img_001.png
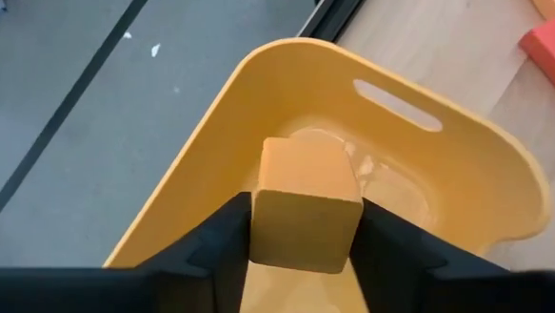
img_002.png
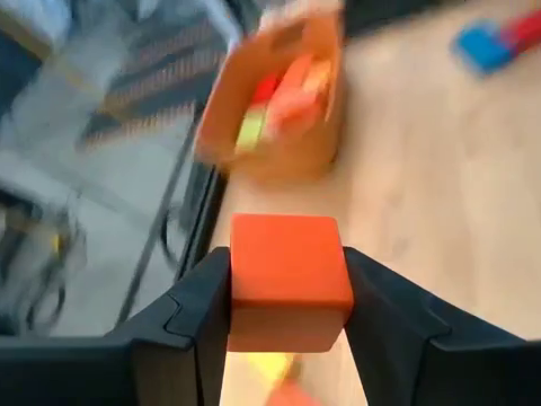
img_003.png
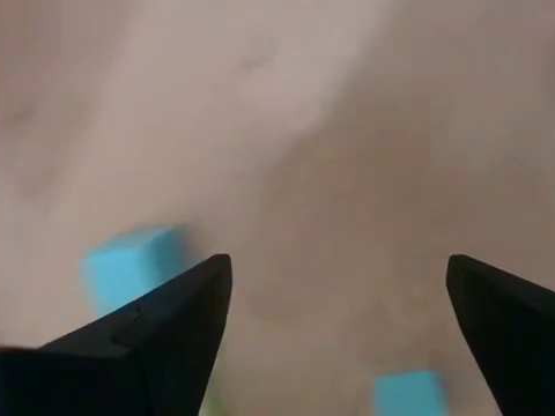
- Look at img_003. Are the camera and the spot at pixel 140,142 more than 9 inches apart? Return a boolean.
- false
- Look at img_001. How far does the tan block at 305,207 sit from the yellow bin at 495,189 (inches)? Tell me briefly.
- ~4.2 inches
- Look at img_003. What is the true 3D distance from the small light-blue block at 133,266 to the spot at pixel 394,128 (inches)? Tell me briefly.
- Straight line: 4.9 inches.
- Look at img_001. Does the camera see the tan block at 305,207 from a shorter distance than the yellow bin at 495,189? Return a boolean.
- true
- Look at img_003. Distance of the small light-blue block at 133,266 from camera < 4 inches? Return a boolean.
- false
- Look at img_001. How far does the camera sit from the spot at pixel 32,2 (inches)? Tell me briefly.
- The spot at pixel 32,2 sits about 58.4 inches away.
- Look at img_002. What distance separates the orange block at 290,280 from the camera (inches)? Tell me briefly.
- Roughly 3.5 inches from the viewpoint.
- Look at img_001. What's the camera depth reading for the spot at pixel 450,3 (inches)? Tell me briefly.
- Close to 8.5 inches.
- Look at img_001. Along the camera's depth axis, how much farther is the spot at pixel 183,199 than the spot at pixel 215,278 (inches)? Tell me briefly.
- It's 4.0 inches farther away.
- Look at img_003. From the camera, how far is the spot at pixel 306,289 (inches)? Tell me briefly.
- It's roughly 7.2 inches from the lens.
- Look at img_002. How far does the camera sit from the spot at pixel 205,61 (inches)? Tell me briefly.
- Around 104.4 inches.
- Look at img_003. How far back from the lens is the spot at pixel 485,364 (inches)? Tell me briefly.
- Roughly 3.3 inches.
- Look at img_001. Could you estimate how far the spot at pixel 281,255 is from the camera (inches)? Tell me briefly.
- I'd estimate 3.6 inches.
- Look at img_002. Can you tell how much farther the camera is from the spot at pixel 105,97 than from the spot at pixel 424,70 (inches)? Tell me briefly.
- 113.0 inches behind.
